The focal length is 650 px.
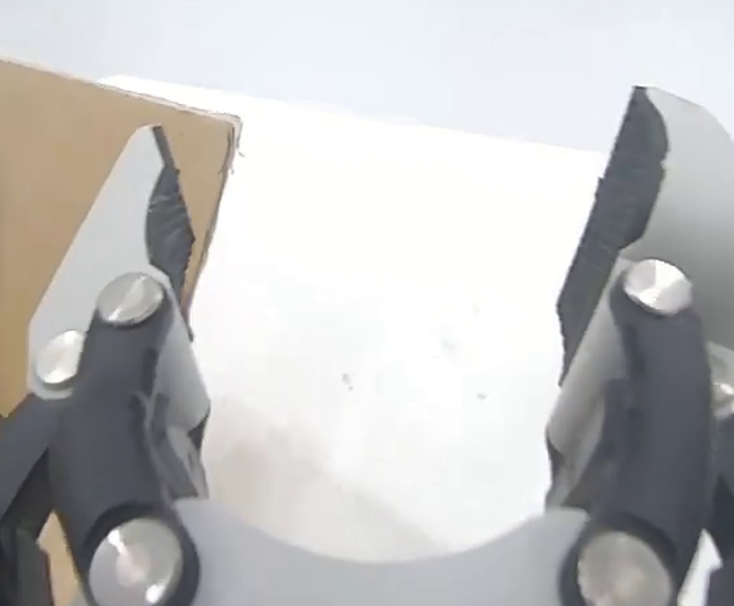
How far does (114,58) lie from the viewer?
233.1 cm

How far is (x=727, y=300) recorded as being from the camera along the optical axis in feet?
0.274

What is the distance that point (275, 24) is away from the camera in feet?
7.124

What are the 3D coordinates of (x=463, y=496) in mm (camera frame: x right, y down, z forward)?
(45, 95, 351)

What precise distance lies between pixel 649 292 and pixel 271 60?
2.099 meters

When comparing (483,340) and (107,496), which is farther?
(483,340)

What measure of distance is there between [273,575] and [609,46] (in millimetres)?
1793

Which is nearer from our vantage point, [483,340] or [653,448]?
[653,448]

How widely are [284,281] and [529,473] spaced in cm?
21.9

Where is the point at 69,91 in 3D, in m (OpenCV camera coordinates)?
(-0.120, -0.081, 0.245)

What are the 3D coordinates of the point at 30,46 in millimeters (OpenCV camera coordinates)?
(-1483, -1073, 2649)

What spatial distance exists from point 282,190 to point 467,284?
19.8 centimetres

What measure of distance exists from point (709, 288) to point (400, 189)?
1.424 ft

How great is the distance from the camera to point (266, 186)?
55.9 cm

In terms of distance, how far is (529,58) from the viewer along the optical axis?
1651 millimetres

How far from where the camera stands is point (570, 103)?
1493mm

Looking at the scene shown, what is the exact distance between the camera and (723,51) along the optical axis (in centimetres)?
145.8

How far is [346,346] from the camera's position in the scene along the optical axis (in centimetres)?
42.7

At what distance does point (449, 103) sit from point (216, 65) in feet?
2.952

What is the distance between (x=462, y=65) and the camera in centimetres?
170.9
